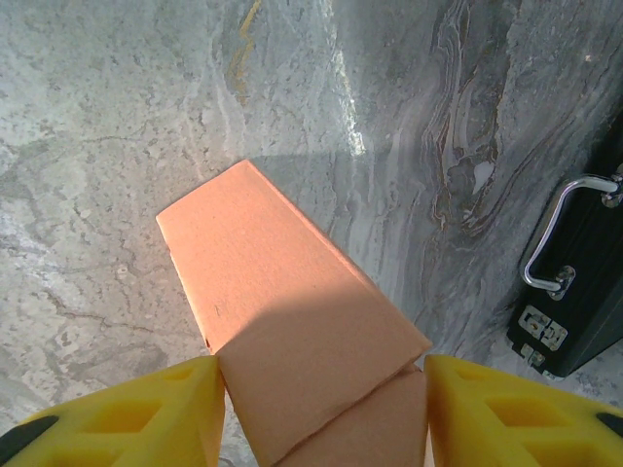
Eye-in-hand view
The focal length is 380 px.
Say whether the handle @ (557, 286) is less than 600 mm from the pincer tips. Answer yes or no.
Yes.
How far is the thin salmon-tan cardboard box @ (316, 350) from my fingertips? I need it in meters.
0.010
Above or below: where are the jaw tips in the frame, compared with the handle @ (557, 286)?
Below.
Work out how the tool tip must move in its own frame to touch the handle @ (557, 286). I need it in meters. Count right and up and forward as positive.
[0.204, -0.110, 0.209]
